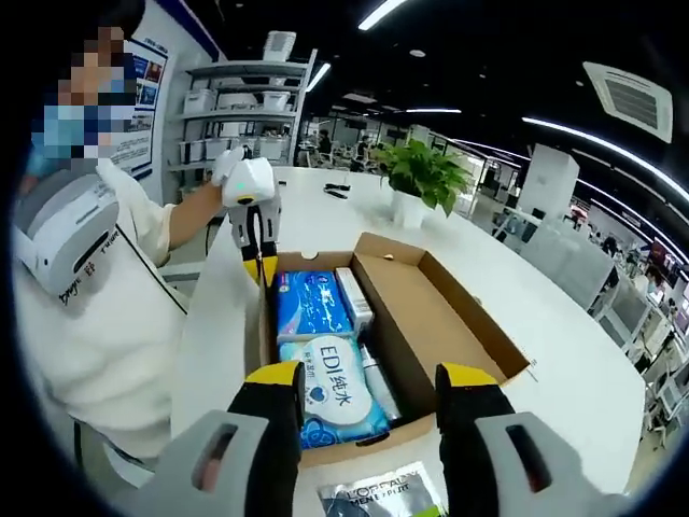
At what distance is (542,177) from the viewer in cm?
352.8

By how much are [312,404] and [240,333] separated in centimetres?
18.5

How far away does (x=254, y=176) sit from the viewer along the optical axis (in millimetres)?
251

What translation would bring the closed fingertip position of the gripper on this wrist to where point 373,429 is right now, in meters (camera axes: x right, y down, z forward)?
(-0.002, 0.105, 0.048)

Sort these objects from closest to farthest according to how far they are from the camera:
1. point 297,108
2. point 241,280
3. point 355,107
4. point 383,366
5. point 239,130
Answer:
point 383,366 < point 241,280 < point 297,108 < point 239,130 < point 355,107

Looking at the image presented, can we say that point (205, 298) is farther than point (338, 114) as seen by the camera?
No

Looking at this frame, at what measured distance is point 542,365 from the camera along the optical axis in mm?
328

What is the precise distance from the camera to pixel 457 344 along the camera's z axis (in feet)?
0.902

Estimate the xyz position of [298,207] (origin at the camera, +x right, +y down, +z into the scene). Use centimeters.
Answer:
(-24.1, -20.9, 81.0)

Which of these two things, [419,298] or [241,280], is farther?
[241,280]

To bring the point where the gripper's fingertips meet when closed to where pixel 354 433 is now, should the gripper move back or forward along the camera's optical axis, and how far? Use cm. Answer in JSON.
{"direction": "forward", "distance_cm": 4.0}

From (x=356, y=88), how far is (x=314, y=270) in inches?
206.00

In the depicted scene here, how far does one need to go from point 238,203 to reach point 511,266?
2.954 feet

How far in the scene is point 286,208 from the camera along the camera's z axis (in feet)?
2.571

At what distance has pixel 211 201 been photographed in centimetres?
35.5

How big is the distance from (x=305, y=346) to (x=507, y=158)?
595.6 cm

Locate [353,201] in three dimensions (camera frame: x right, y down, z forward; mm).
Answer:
(-42, -275, 998)

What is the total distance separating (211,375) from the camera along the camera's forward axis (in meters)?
0.223

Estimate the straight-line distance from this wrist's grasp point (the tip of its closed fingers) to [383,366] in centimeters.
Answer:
16.8

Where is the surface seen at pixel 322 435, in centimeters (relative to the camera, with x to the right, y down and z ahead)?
(-3.7, 15.8, 16.0)

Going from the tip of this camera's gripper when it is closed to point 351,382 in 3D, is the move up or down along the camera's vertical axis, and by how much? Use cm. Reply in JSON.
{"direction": "down", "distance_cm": 6.6}

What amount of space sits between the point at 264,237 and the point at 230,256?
219 mm

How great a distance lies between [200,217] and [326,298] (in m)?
0.310

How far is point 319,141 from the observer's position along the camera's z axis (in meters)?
4.679

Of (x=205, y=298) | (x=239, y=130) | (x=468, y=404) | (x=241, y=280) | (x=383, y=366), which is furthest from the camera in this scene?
(x=239, y=130)

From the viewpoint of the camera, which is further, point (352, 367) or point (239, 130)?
point (239, 130)

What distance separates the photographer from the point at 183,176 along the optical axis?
6.614 ft
